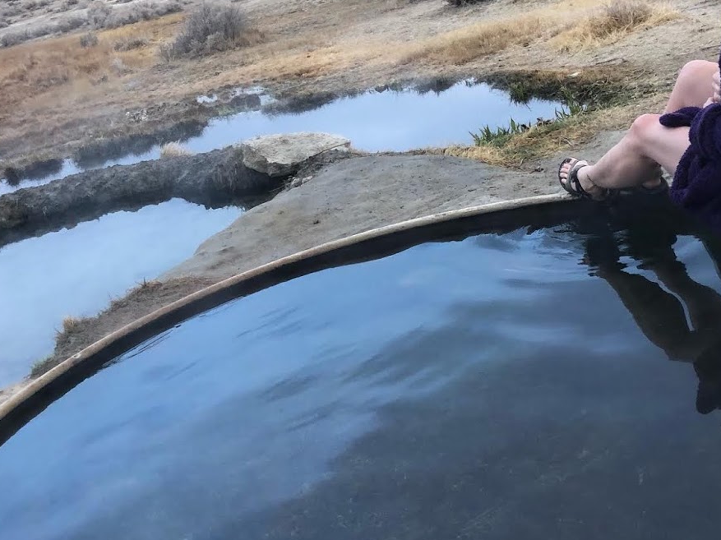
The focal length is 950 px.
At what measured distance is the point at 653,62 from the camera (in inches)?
287

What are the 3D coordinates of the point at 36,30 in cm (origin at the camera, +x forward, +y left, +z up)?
(2552, 861, 637)

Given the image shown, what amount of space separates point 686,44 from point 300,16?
1001 centimetres

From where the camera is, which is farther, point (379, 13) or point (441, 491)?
point (379, 13)

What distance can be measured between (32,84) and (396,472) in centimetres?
1496

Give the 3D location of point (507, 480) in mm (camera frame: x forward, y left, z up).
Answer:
(2303, -358, -511)

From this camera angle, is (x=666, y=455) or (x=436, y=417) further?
(x=436, y=417)

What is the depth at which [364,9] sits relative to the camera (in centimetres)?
1525

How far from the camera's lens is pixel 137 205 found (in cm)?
831

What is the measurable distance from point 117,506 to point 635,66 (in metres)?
5.98

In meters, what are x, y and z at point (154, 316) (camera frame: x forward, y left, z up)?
(3.49, 0.75, -0.17)

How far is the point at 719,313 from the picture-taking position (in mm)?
2796

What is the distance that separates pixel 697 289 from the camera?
2944 mm

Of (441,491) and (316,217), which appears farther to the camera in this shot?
(316,217)

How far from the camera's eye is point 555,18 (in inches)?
391

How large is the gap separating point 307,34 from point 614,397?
12.6 m

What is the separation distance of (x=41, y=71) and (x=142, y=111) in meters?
5.90

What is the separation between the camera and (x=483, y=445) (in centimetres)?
247

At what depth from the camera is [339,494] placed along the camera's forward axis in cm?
243

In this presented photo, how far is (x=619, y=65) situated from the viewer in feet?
24.9

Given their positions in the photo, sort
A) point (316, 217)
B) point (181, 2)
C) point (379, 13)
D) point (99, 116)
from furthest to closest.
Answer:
1. point (181, 2)
2. point (379, 13)
3. point (99, 116)
4. point (316, 217)

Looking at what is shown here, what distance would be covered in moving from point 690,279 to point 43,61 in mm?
16846

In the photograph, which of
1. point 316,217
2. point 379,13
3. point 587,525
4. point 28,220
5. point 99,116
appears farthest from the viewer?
point 379,13
